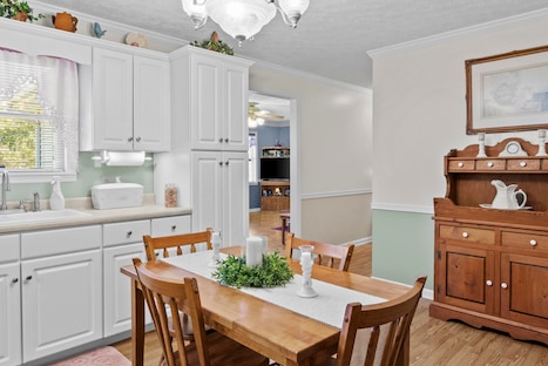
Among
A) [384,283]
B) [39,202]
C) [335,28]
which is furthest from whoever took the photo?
[335,28]

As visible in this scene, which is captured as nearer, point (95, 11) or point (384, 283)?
point (384, 283)

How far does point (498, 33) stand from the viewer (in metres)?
3.33

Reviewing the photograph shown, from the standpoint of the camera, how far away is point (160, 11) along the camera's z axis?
9.85 ft

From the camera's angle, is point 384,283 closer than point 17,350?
Yes

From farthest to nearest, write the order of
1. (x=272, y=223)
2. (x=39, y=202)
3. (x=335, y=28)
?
1. (x=272, y=223)
2. (x=335, y=28)
3. (x=39, y=202)

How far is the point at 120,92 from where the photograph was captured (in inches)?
122

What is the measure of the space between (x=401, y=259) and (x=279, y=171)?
22.2 ft

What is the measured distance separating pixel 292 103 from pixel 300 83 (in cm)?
28

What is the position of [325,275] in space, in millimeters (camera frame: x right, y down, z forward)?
(248, 441, 1930)

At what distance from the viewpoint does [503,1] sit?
288 centimetres

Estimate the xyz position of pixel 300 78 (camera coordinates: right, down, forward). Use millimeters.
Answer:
(347, -1356, 5075)

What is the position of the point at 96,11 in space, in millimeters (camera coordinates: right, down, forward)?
(-1360, -1322, 3002)

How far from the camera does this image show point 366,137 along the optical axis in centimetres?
632

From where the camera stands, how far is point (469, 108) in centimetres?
347

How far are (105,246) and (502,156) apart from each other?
3076 mm

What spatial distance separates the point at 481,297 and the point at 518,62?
1.90 m

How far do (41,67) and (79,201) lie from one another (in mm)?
1041

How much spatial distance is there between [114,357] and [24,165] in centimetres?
153

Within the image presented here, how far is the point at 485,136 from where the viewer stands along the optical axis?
11.1ft

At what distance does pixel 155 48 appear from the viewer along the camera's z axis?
3.57 meters

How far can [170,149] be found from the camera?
3451 mm

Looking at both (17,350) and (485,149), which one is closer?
(17,350)
